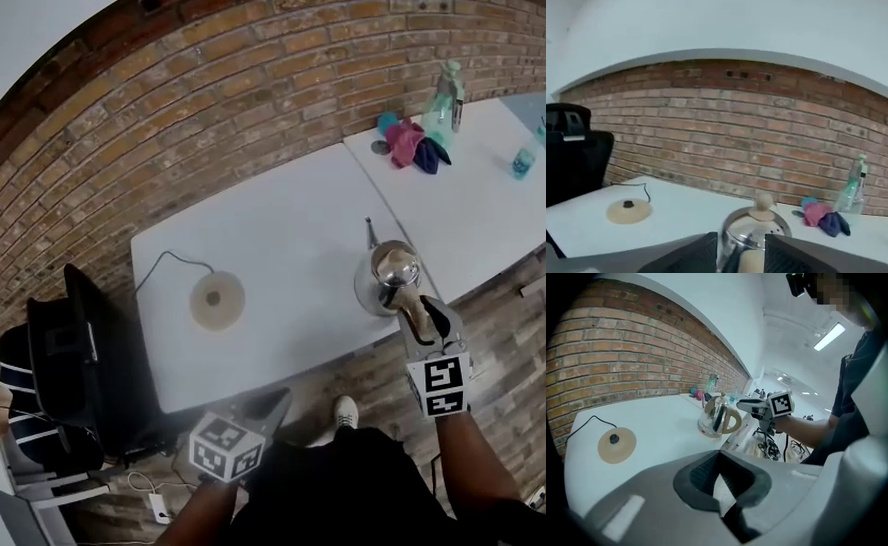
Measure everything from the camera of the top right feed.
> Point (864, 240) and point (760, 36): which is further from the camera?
Point (760, 36).
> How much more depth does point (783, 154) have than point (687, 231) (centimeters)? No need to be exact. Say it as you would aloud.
Twenty-four centimetres.
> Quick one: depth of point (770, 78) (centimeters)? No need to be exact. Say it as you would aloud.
Sixty-six centimetres.
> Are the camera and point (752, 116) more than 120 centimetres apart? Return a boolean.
False
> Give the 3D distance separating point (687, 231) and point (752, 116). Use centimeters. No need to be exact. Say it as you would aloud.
Fifty-six centimetres.
